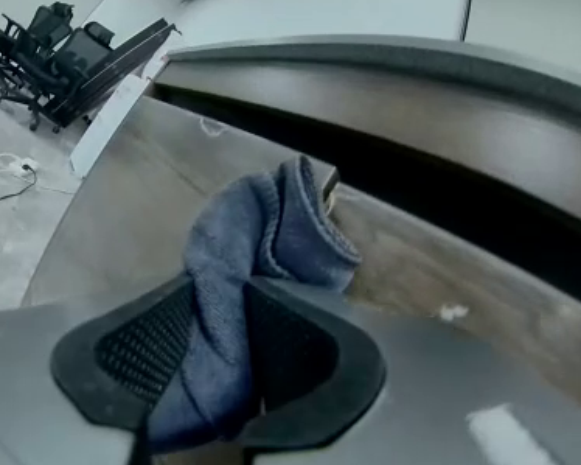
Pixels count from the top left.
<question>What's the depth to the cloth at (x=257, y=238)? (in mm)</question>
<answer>111 mm</answer>
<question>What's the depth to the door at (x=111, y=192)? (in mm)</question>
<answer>237 mm</answer>
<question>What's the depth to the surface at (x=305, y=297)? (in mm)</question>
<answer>94 mm</answer>
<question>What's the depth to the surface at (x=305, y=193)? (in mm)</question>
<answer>107 mm</answer>
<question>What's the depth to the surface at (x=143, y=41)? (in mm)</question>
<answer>1514 mm</answer>
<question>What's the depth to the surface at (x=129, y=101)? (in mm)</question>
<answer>1128 mm</answer>
